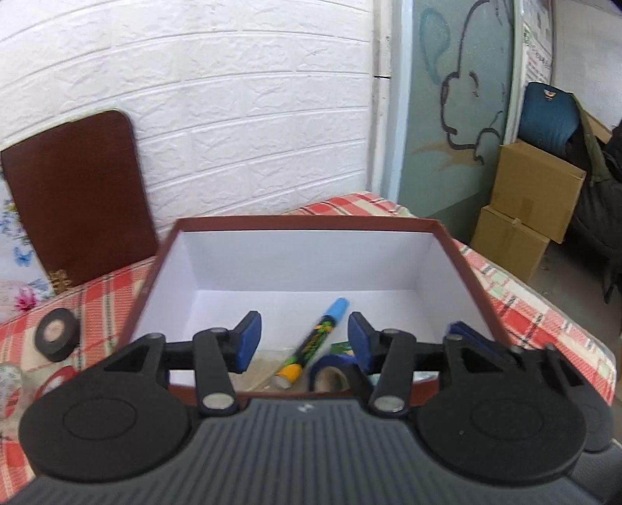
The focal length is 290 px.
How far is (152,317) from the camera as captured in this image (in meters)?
0.214

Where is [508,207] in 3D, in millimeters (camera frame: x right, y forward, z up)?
(832, 953, 174)

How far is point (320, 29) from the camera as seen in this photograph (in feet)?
1.368

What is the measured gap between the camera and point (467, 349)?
81mm

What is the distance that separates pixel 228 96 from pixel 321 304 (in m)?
0.342

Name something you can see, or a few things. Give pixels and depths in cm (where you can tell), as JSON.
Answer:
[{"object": "green packet", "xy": [344, 347]}, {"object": "black tape roll", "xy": [58, 334]}, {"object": "brown box", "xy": [303, 222], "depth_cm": 29.5}, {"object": "brown board", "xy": [77, 194], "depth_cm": 30.9}, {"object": "blue tape roll", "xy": [328, 373]}, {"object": "marker", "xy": [318, 334], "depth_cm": 27.8}]

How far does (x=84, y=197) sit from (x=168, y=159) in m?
0.142

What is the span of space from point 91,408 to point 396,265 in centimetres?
32.5

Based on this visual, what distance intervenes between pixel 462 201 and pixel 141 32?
1136mm

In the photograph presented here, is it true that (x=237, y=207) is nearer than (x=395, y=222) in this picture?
No

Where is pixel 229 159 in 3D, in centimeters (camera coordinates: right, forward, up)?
(-12.3, 45.8, 15.1)

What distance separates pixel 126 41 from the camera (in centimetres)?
26.5

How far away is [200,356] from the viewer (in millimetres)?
78

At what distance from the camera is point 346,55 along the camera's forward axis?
0.475 metres

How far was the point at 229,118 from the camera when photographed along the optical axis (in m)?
0.421

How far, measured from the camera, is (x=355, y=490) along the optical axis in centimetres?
3.7

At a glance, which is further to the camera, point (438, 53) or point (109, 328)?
point (438, 53)

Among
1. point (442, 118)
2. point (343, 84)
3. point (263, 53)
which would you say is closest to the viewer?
point (263, 53)
